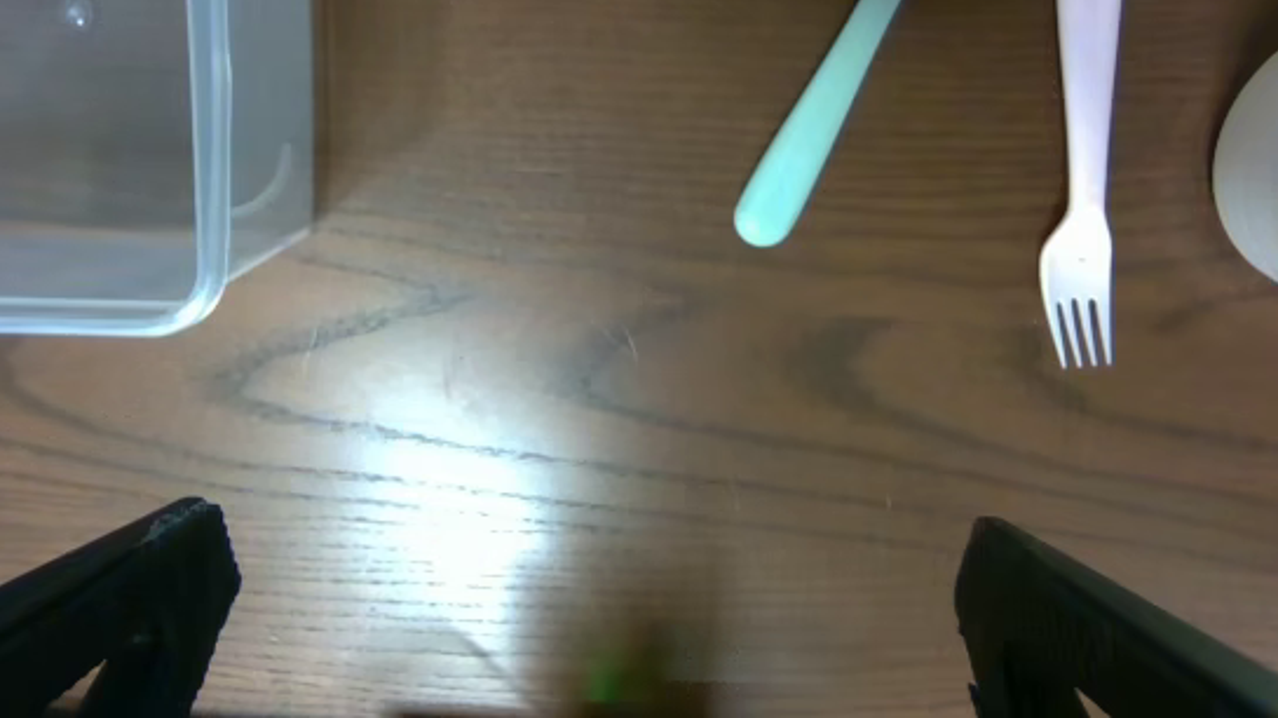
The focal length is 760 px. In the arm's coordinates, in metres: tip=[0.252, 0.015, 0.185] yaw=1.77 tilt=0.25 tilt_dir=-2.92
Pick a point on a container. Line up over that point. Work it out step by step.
Container: at (78, 80)
Spot straight below the gripper: (590, 292)
Gap right in the image ≈ -0.188 m
Gap up in the image ≈ 0.078 m
Image right, in the arm's axes = (cos(yaw), sin(yaw)) = (cos(1.77), sin(1.77)) = (-0.198, 0.980)
Image up, in the arm's axes = (-sin(yaw), cos(yaw)) = (-0.980, -0.198)
Move = gap right × image right + gap up × image up = -0.188 × (-0.198, 0.980) + 0.078 × (-0.980, -0.198) = (-0.039, -0.200) m
Goal = tip + move = (0.252, 0.015) + (-0.039, -0.200) = (0.213, -0.185) m
Length of the move = √((-0.039)² + (-0.200)²) = 0.204 m
Lined up before moving (within 0.02 m)? 0.204 ≥ 0.02, so no
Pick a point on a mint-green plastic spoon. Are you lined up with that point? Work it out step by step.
Mint-green plastic spoon: at (782, 181)
Spot straight below the gripper: (590, 292)
Gap right in the image ≈ 0.069 m
Gap up in the image ≈ 0.041 m
Image right, in the arm's axes = (cos(yaw), sin(yaw)) = (cos(1.77), sin(1.77)) = (-0.198, 0.980)
Image up, in the arm's axes = (-sin(yaw), cos(yaw)) = (-0.980, -0.198)
Move = gap right × image right + gap up × image up = 0.069 × (-0.198, 0.980) + 0.041 × (-0.980, -0.198) = (-0.054, 0.060) m
Goal = tip + move = (0.252, 0.015) + (-0.054, 0.060) = (0.198, 0.075) m
Length of the move = √((-0.054)² + 0.060²) = 0.081 m
Lined up (within 0.02 m)? 0.081 ≥ 0.02, so no
